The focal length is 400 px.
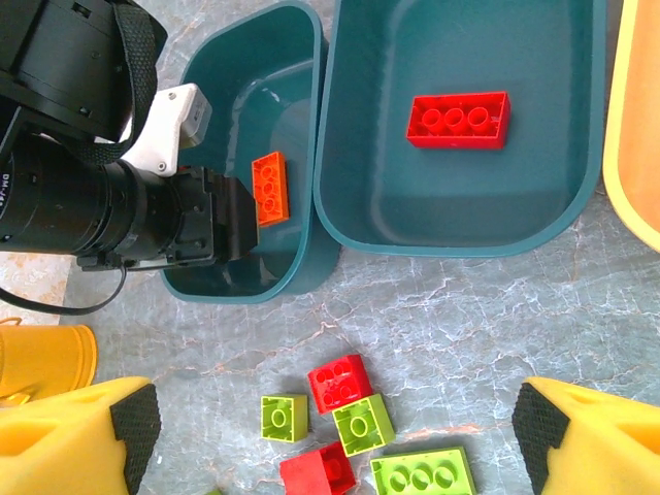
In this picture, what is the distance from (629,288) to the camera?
225mm

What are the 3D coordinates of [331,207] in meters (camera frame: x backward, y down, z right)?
(-0.273, -0.025, -0.002)

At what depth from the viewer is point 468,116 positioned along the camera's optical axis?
0.26 metres

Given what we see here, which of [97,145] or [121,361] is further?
[121,361]

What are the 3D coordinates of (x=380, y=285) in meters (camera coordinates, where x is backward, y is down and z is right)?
(-0.307, 0.031, 0.035)

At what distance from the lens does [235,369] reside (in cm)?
37.0

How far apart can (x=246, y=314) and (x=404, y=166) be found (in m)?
0.20

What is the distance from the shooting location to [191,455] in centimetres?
38.1

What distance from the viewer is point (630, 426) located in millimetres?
69

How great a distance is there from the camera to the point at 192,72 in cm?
38.1

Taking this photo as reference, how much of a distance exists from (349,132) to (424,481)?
0.24 m

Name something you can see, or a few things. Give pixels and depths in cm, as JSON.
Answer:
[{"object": "studded red brick", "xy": [458, 120], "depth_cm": 27.6}, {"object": "grey marbled table", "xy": [495, 299], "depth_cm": 26.1}]

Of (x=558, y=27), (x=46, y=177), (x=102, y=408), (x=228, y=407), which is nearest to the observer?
(x=102, y=408)

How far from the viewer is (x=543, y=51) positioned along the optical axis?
0.883 ft

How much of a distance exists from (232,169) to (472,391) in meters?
0.30

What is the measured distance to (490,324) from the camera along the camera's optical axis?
0.26 metres

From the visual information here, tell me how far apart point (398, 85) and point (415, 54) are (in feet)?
0.09

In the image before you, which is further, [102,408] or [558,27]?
[558,27]
